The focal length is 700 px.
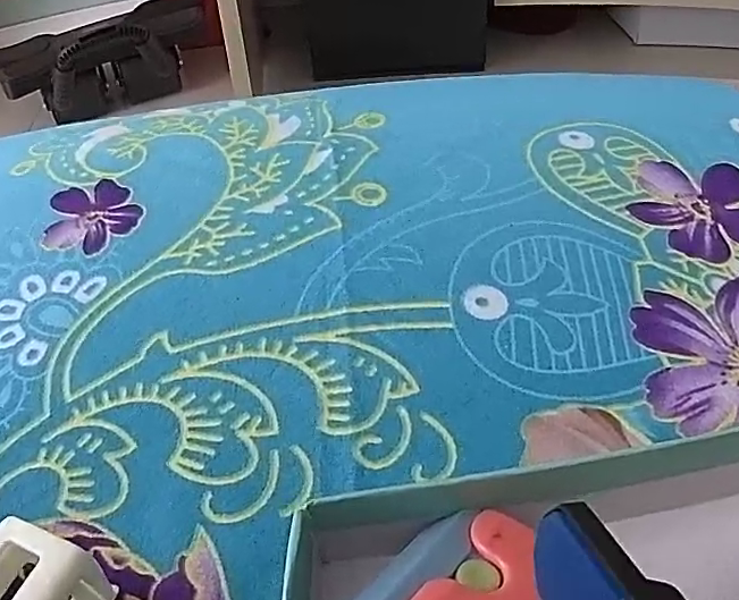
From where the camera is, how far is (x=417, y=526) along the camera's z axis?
0.16 meters

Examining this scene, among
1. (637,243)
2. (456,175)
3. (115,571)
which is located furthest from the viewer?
(456,175)

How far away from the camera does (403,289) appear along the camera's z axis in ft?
0.77

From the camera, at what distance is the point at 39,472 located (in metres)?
0.19

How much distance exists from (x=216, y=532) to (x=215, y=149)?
0.562ft

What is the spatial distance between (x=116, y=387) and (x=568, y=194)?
0.18m

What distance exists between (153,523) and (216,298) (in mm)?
83

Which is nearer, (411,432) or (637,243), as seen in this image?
(411,432)

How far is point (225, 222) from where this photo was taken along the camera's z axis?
0.26 meters

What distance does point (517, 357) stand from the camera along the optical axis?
21.5 centimetres

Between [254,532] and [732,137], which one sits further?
[732,137]

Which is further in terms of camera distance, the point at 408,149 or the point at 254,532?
the point at 408,149

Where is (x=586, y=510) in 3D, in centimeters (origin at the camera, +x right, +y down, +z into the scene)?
(3.7, 3.4, 10.8)

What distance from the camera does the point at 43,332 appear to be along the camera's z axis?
0.23m

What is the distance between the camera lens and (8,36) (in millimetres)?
1369

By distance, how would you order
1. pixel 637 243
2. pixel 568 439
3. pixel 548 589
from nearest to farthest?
pixel 548 589, pixel 568 439, pixel 637 243

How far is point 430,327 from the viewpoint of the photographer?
224mm

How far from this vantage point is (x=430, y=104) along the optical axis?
1.020 ft

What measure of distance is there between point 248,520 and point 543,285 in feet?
0.41

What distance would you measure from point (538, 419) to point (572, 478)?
0.04 meters

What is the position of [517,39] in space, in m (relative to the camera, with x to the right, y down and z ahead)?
(0.306, -0.514, 1.298)

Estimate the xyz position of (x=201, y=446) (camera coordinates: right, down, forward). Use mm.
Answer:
(-49, 43, 197)
